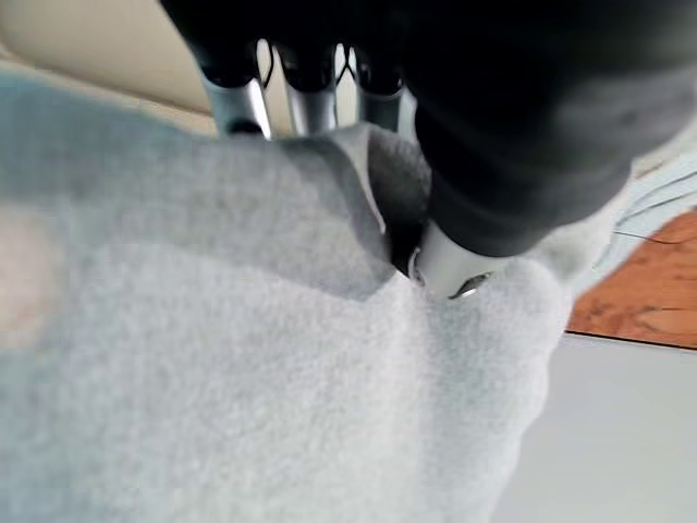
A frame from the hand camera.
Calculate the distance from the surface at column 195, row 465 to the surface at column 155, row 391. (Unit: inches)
Straight line: 0.9 inches.
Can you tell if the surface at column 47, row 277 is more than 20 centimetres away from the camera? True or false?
False
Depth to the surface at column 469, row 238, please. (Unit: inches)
It's about 3.2 inches away.
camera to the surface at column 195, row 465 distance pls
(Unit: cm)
Depth: 9.0 centimetres.
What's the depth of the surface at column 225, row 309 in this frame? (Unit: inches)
3.8 inches.
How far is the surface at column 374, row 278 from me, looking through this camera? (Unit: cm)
That's 11.3 centimetres.
